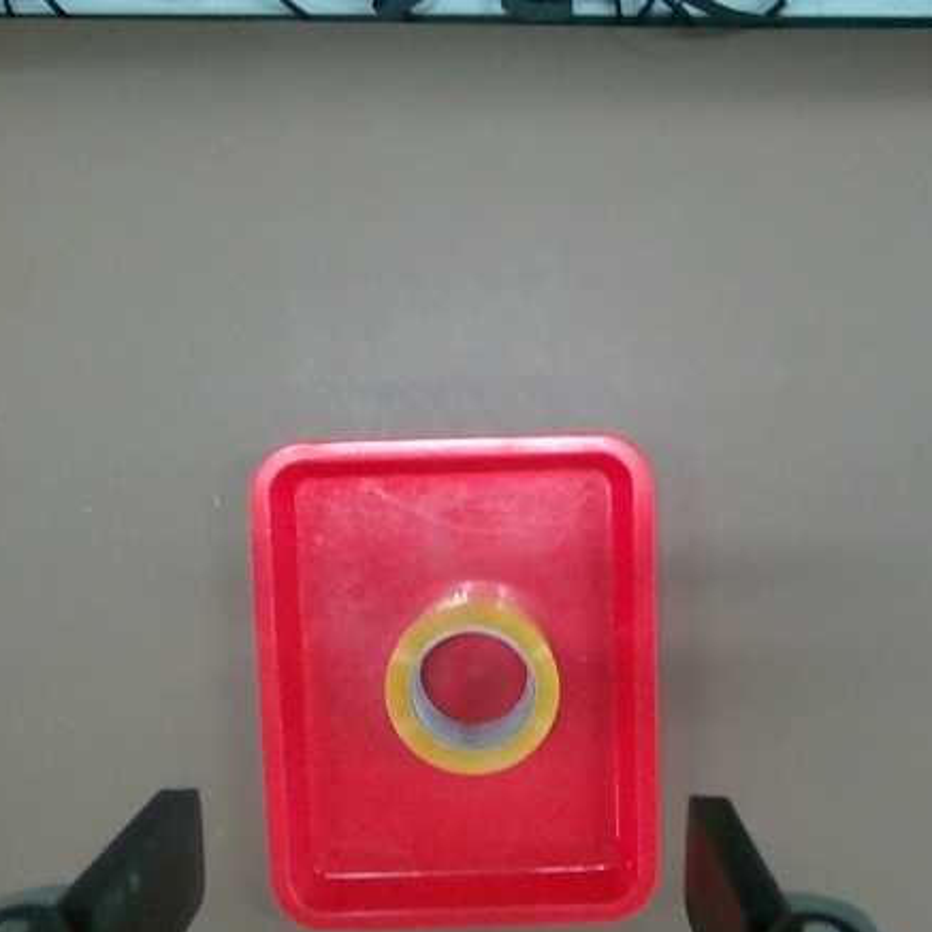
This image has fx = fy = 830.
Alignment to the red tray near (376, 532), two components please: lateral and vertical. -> Left: 3 inches, up: 0 inches.
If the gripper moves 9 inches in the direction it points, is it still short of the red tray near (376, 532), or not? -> Yes.
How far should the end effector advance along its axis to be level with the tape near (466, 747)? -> Around 14 inches.
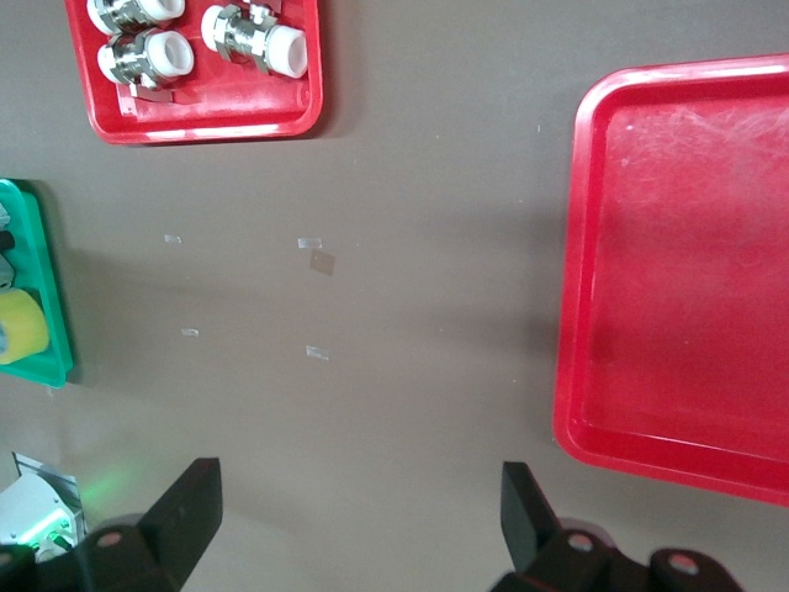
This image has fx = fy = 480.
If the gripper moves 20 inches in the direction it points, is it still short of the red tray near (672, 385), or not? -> No.
